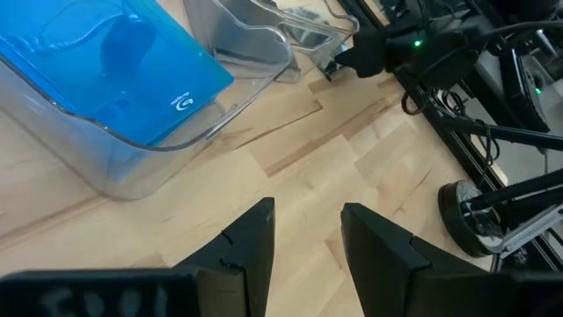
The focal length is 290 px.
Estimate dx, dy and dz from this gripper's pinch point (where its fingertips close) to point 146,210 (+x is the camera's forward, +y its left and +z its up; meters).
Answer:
(0.125, 0.124, -0.022)

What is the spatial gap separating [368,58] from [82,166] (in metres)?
0.360

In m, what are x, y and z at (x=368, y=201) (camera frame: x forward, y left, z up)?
(0.398, -0.118, -0.056)

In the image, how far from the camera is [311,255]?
12.43 inches

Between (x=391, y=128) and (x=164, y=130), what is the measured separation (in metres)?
0.416

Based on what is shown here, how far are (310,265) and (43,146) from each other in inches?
10.35

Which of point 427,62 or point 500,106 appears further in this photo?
point 500,106

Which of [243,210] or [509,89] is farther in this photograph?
[509,89]

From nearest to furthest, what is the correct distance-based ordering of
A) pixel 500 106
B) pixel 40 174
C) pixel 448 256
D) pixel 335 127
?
pixel 448 256
pixel 40 174
pixel 335 127
pixel 500 106

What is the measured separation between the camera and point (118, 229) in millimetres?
217

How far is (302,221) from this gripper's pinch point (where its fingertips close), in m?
0.224

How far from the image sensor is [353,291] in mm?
329

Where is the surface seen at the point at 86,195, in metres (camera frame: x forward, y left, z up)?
(0.214, 0.150, -0.026)

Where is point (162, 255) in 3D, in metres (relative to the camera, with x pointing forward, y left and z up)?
(0.228, 0.098, -0.076)

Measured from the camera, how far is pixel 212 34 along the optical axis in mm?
331

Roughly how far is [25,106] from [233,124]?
0.179 m

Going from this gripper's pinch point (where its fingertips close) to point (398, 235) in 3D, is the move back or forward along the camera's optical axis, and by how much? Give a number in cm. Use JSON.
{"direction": "back", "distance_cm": 3.4}

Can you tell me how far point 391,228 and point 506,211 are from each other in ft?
1.849

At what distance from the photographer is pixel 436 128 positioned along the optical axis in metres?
0.585

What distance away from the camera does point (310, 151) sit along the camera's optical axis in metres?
0.388

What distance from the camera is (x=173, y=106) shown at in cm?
23.6

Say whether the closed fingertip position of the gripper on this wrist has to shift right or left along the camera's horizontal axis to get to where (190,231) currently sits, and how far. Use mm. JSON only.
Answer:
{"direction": "left", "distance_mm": 92}

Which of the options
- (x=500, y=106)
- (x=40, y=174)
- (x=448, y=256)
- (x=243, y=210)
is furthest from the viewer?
(x=500, y=106)

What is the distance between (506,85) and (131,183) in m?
0.979

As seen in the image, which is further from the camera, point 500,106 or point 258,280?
point 500,106

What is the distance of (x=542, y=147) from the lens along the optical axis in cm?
48.9

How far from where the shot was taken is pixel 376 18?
25.38 inches
